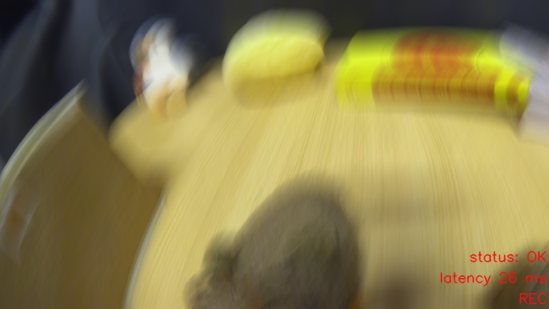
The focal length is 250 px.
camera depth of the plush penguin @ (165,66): 49 cm
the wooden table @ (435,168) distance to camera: 21 cm
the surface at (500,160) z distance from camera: 19 cm
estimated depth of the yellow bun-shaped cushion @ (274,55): 36 cm
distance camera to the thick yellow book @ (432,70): 25 cm
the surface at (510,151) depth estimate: 19 cm
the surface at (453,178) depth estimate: 19 cm
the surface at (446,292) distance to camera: 12 cm
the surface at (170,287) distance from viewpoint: 19 cm
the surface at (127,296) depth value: 19 cm
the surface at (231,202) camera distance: 25 cm
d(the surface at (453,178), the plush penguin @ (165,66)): 56 cm
